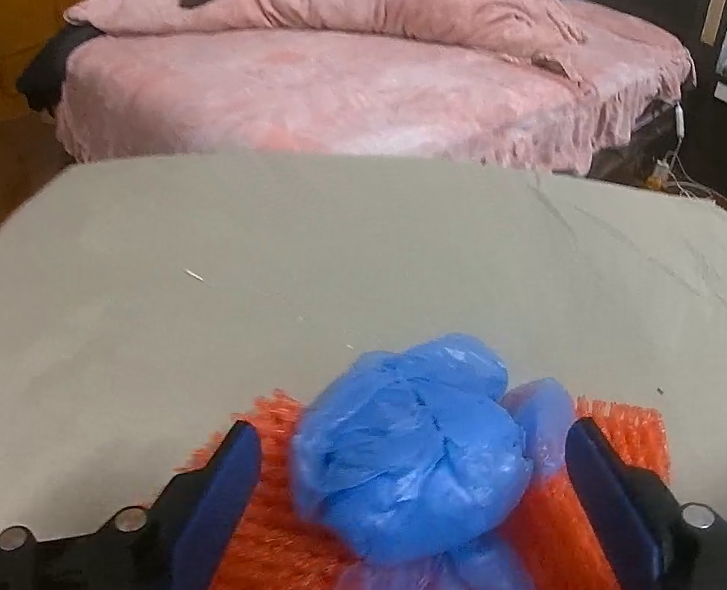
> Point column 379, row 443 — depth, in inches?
4.2 inches
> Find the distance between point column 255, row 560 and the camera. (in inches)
4.5 inches
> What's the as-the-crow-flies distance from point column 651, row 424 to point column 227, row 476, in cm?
15.4 centimetres
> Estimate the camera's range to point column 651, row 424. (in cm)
15.0 centimetres
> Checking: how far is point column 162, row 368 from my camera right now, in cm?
18.7 centimetres
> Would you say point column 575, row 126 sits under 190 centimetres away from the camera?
yes
